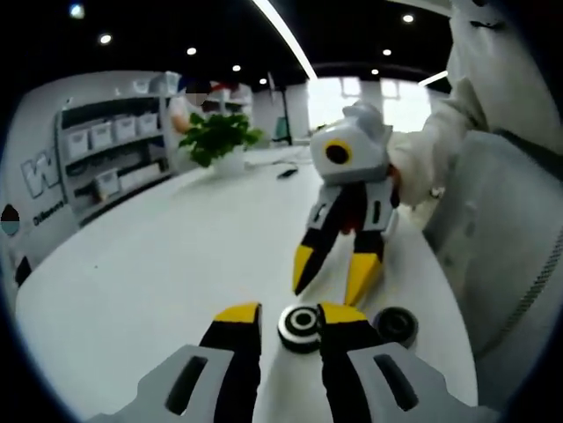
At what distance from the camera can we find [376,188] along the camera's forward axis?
17.3 centimetres

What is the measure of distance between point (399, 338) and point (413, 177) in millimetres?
199

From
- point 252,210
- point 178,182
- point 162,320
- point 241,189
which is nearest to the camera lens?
point 162,320

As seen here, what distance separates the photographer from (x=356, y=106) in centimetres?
15.9

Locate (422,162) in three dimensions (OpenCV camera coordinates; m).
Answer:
(0.191, -0.074, 0.204)

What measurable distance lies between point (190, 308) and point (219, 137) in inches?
25.68

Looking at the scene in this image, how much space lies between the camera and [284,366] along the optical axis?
0.110 metres

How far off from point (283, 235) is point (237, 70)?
14.909 feet

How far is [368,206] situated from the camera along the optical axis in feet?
0.550

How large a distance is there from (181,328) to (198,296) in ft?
0.154

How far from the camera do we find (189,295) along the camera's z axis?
0.184 metres

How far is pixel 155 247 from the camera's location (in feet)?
0.949

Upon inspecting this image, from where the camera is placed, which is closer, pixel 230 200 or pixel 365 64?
pixel 230 200

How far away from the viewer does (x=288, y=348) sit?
4.91 inches

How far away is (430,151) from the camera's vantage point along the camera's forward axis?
0.656ft

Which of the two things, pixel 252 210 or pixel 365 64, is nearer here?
pixel 252 210

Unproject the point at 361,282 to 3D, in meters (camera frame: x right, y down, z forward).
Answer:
(0.059, 0.052, 0.133)

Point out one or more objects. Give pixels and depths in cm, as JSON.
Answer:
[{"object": "wheel", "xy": [302, 327], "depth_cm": 12.5}, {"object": "potted plant", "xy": [218, 137], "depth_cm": 65.1}]
